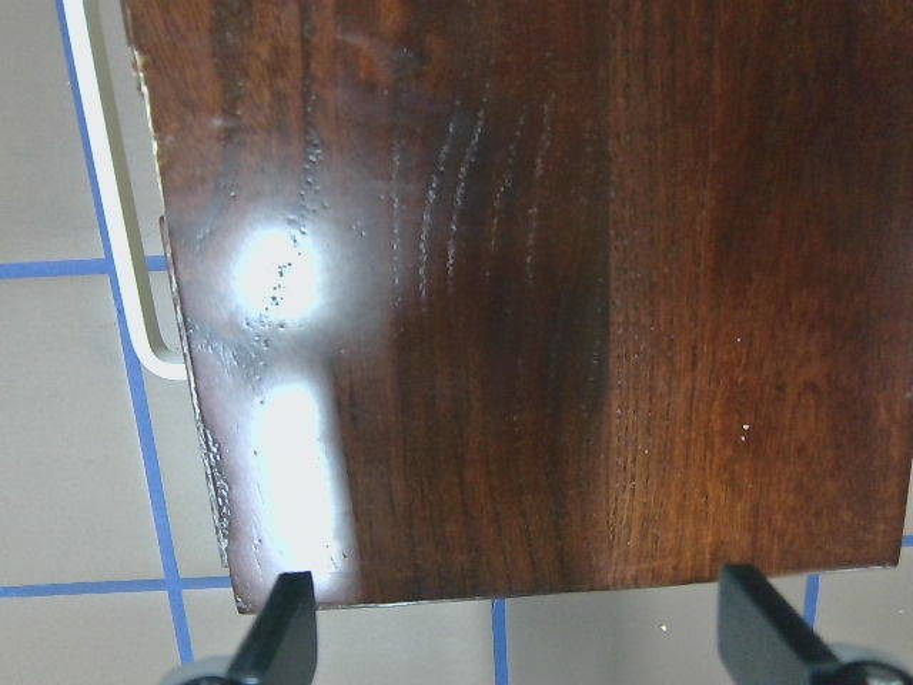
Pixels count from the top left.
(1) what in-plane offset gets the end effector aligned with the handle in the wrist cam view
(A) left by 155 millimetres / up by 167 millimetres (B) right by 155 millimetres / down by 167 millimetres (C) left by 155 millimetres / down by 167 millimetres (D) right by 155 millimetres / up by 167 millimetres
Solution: A
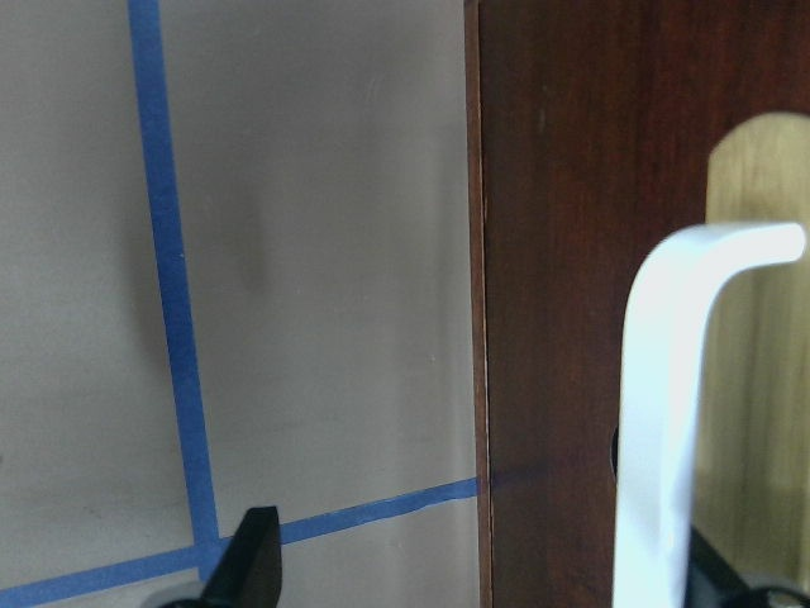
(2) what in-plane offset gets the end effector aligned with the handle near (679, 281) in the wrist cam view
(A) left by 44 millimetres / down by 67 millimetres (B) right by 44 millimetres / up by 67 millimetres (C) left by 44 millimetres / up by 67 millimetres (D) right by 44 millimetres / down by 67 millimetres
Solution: B
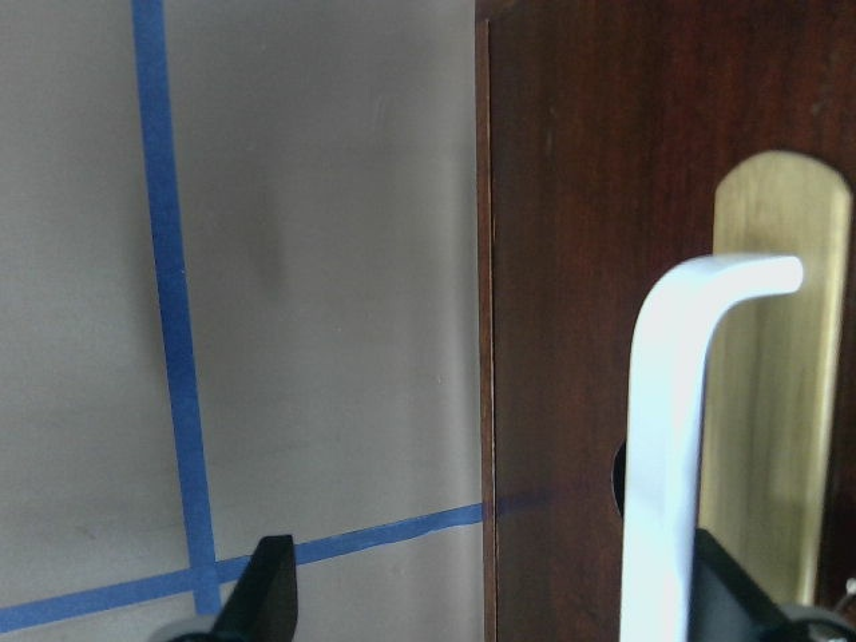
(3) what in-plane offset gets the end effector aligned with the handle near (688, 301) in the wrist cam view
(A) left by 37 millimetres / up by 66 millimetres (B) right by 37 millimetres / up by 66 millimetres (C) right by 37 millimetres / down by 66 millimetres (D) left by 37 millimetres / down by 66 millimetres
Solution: B
